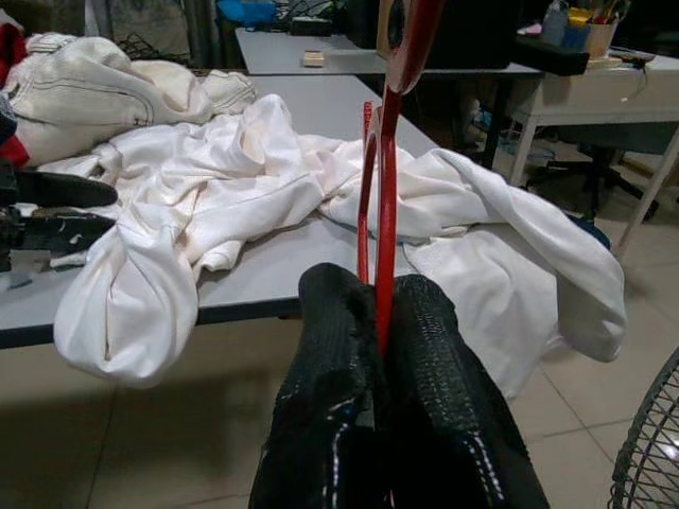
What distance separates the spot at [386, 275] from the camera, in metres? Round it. 0.08 metres
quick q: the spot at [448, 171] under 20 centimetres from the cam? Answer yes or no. no
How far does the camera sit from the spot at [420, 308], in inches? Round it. 3 inches
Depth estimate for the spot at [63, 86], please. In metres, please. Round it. 0.42 metres
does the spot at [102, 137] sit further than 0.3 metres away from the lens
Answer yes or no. yes
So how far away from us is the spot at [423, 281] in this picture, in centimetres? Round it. 8 centimetres
